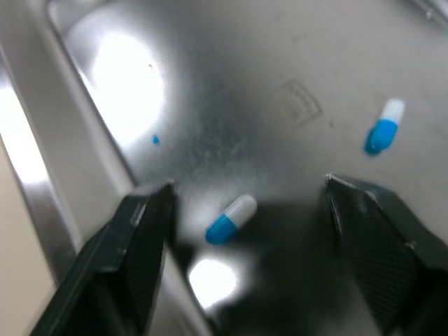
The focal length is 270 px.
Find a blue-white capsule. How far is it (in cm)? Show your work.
Pixel: (231, 219)
Edge pixels: (209, 242), (253, 198)
Span in pixels = √((253 - 209)² + (242 - 198)²) = 62 px
Physical span ≈ 2.3 cm
Distance = focal length × physical span / span in pixels = 270 × 2.3 / 62 = 10.0 cm
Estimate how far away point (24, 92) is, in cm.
11.9
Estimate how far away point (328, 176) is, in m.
0.104
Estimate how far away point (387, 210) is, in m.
0.067
